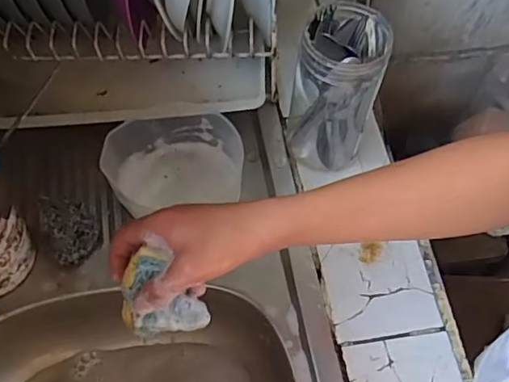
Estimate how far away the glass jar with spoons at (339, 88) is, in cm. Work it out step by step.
Edges: (360, 4), (310, 167)
Actual span ≈ 18.5 cm
Apparent span = √((360 − 310)² + (167 − 4)²) = 170 px
Focal length ≈ 530 px
Depth = focal length × actual span ÷ apparent span = 530 × 18.5 ÷ 170 = 57.7 cm
